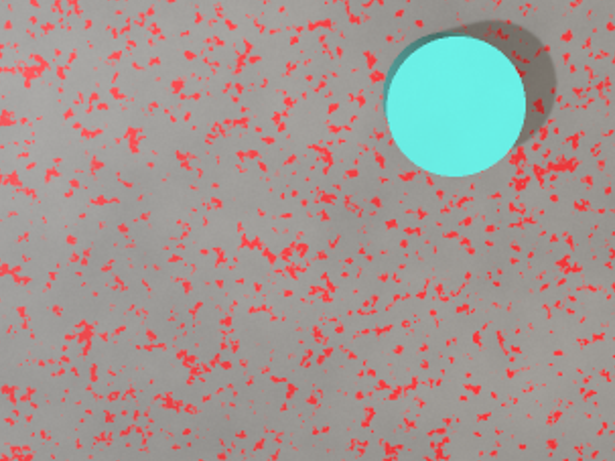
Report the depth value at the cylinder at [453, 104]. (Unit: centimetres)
28.2 centimetres.
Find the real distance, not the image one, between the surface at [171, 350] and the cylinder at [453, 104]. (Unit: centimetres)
12.0 centimetres.
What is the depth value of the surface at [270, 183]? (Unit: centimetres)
31.4 centimetres.
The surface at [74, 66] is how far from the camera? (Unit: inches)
12.1 inches.
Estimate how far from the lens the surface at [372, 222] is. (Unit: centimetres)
31.6 centimetres.
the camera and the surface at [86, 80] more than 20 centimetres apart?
Yes.
